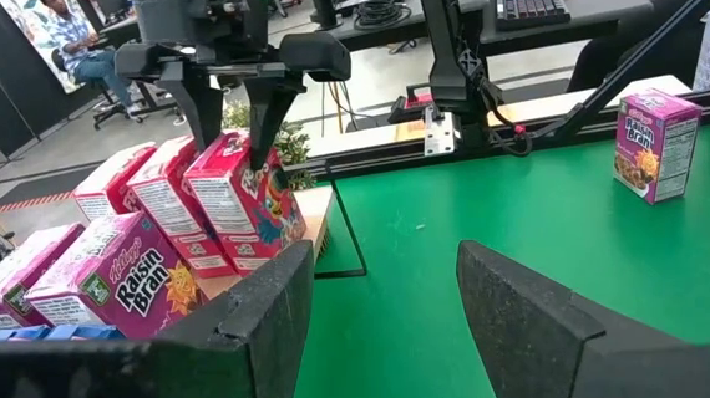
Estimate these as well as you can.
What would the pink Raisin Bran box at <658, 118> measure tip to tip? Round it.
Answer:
Roughly 0.13 metres.
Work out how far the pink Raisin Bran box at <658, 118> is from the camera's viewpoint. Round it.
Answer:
Roughly 0.44 metres.
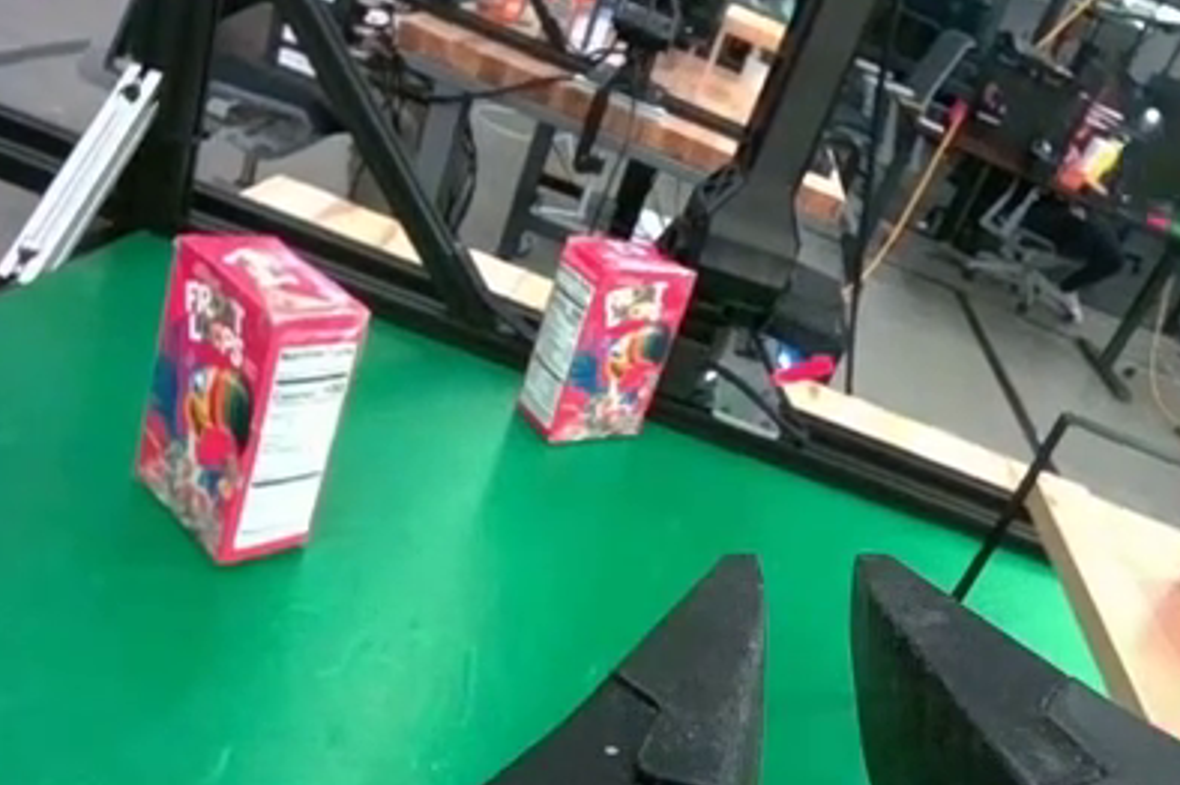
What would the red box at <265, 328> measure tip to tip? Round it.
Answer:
Roughly 0.14 metres.
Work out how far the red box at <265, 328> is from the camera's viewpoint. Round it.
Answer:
Roughly 0.37 metres.
